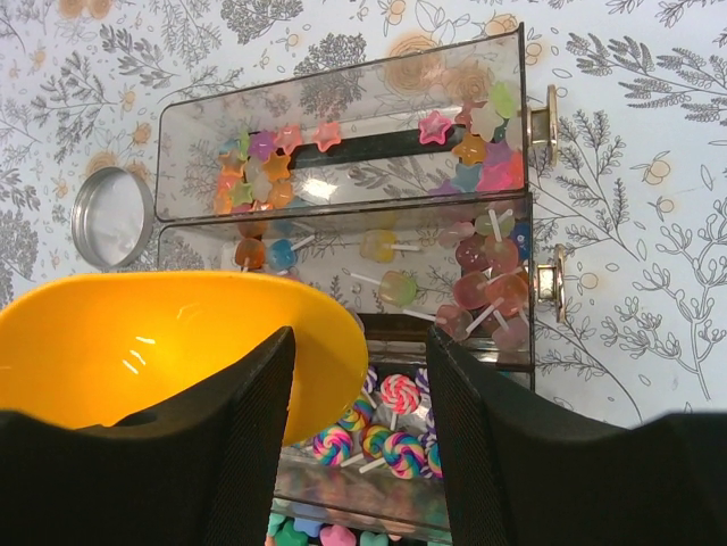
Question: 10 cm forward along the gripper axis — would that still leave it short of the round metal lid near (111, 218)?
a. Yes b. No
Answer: a

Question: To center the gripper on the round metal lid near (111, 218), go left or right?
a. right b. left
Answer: b

